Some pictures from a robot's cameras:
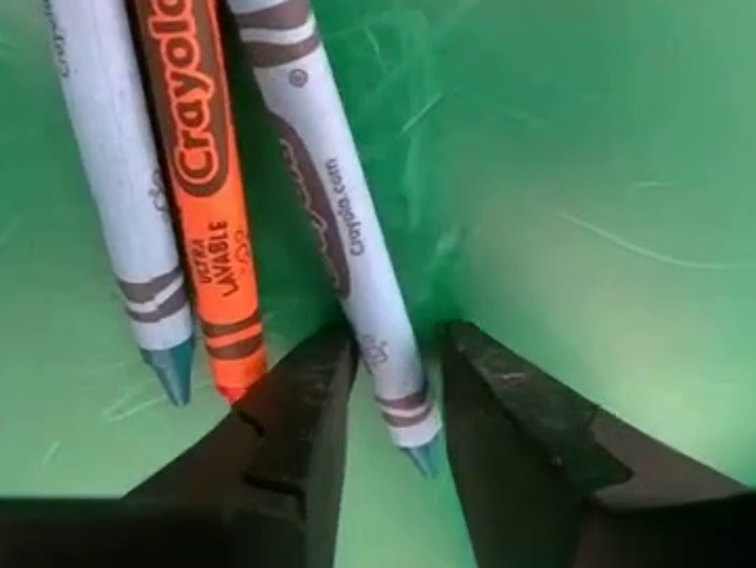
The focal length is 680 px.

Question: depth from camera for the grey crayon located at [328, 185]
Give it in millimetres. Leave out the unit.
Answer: 90

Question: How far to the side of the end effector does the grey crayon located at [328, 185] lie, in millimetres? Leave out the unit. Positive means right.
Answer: -12

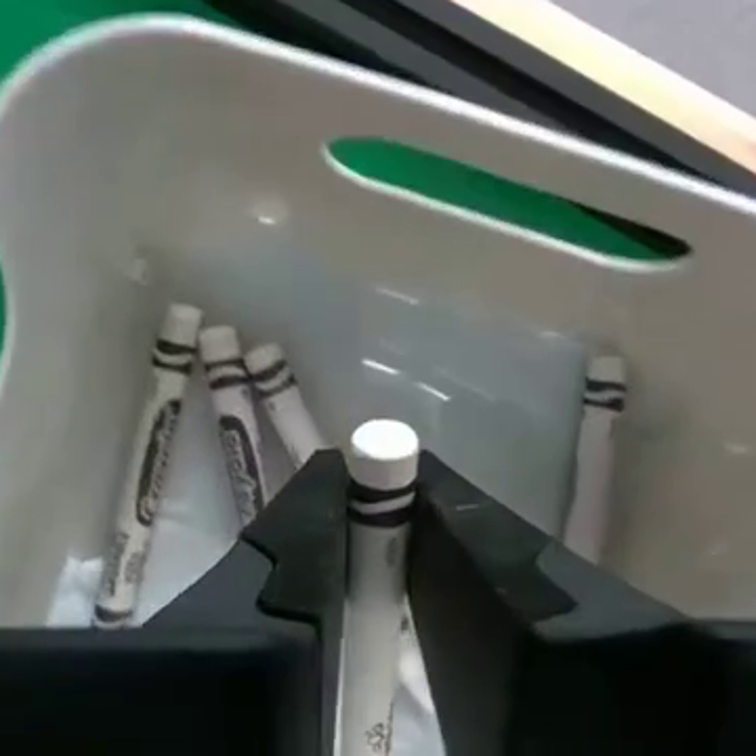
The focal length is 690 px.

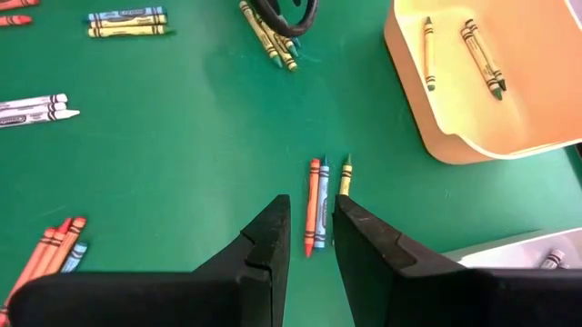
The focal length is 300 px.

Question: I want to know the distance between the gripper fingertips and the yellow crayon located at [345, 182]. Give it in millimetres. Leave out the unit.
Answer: 184

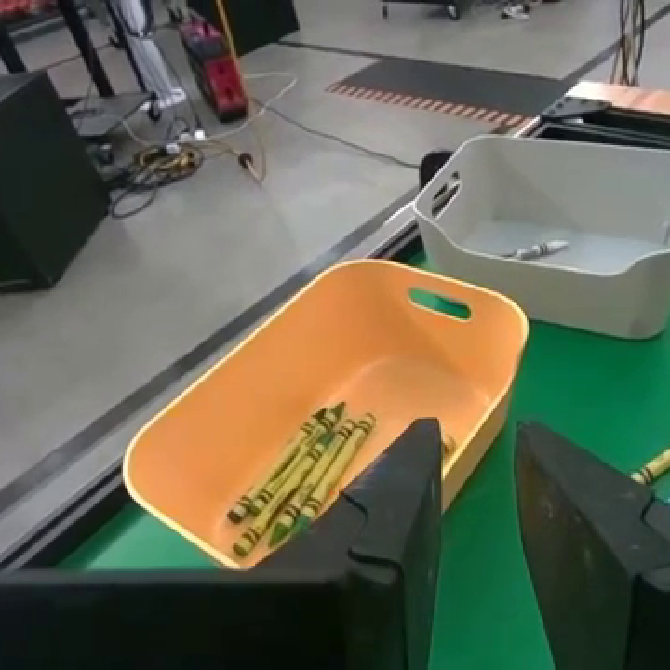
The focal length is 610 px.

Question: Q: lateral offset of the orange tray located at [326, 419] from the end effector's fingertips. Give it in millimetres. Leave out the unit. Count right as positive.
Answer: -74

